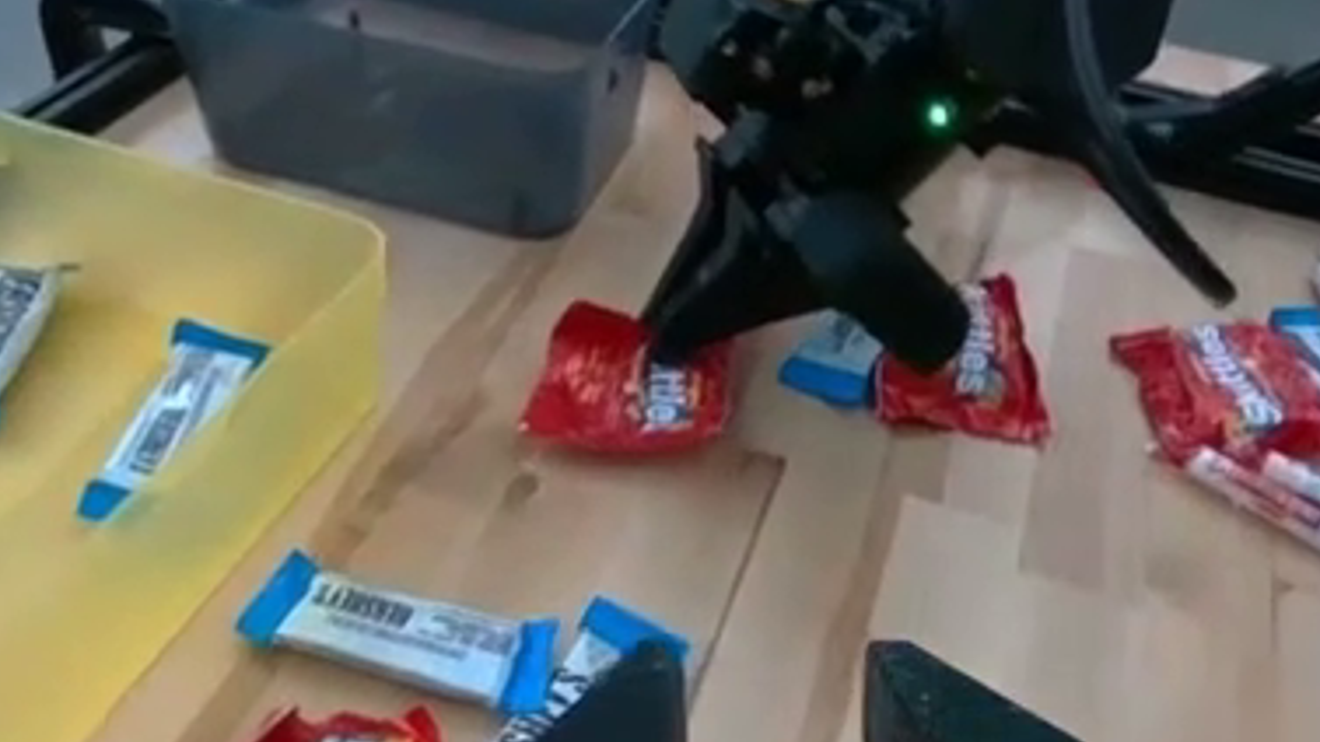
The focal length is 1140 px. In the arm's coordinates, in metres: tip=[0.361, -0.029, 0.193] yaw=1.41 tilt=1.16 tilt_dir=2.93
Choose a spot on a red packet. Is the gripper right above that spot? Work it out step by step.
Red packet: at (982, 397)
Where the gripper would land: below the image
Error right in the image ≈ 0.129 m
Error up in the image ≈ 0.278 m
Image right, in the arm's axes = (cos(yaw), sin(yaw)) = (cos(1.41), sin(1.41)) = (0.160, 0.987)
Image up, in the arm's axes = (-sin(yaw), cos(yaw)) = (-0.987, 0.160)
Move = error right × image right + error up × image up = 0.129 × (0.160, 0.987) + 0.278 × (-0.987, 0.160) = (-0.254, 0.172) m
New position = tip + move = (0.361, -0.029) + (-0.254, 0.172) = (0.107, 0.143) m
Distance to move = √((-0.254)² + 0.172²) = 0.307 m
Lined up (within 0.02 m)? 0.307 ≥ 0.02, so no
